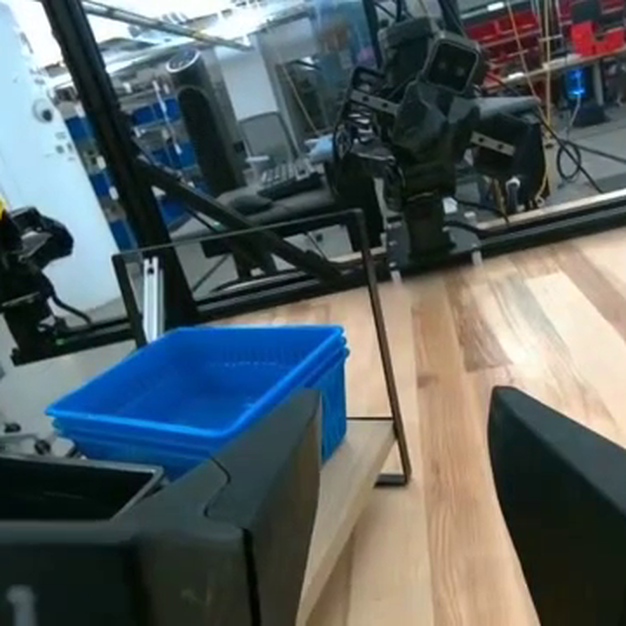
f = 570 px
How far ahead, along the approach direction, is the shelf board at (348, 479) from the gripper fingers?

About 17.9 centimetres

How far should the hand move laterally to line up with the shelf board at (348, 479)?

1.1 centimetres left

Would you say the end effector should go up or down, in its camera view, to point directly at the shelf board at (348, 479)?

Down

